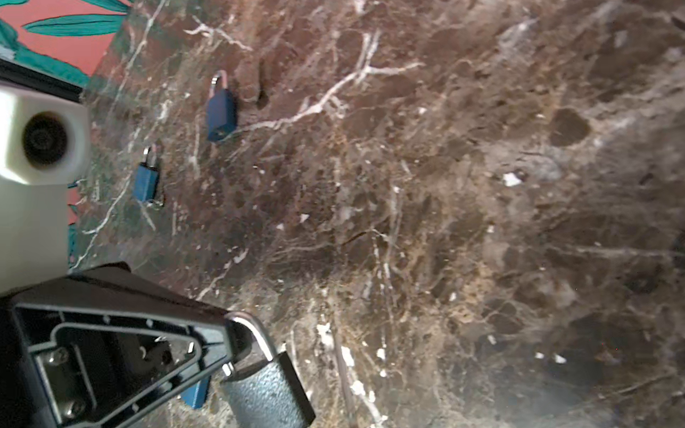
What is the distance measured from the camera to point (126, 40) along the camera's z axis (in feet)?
2.063

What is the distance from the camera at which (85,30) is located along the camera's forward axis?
0.717 m

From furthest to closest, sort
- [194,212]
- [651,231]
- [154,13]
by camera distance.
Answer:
1. [154,13]
2. [194,212]
3. [651,231]

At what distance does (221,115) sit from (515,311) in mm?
302

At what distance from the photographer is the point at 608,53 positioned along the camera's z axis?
15.4 centimetres

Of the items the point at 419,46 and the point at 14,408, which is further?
the point at 419,46

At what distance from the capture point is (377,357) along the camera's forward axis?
0.207m

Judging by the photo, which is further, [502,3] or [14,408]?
[502,3]

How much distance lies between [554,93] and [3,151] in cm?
22.3

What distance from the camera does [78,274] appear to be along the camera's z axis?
6.37 inches

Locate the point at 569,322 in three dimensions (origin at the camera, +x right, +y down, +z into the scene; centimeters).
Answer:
(9.7, 4.4, 14.5)

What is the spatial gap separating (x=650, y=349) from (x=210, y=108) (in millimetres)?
373

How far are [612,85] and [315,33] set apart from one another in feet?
0.691

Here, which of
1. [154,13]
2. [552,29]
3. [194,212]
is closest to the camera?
[552,29]

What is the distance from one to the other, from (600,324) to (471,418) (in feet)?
0.237

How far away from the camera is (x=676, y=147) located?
132 millimetres

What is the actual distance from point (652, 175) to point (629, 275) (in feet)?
0.123

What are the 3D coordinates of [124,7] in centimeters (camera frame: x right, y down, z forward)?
(-37.6, -33.3, 68.1)

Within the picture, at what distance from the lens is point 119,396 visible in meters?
0.153

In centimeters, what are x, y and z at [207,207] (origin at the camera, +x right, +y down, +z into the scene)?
(-13.6, -0.4, 37.3)

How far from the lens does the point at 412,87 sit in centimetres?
22.2

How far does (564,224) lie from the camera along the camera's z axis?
15.3 cm

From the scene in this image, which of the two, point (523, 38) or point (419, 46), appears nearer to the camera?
point (523, 38)
